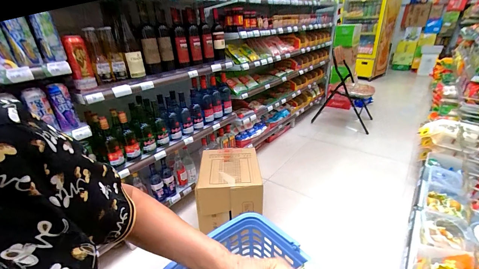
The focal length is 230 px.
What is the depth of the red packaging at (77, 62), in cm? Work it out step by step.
Opposite edges: (71, 35), (87, 89)
Physical size ≈ 19.5 cm
Apparent size = √((87 − 71)² + (89 − 35)²) = 56 px
Distance from the camera = focal length × physical size / apparent size = 230 × 19.5 / 56 = 80.1 cm
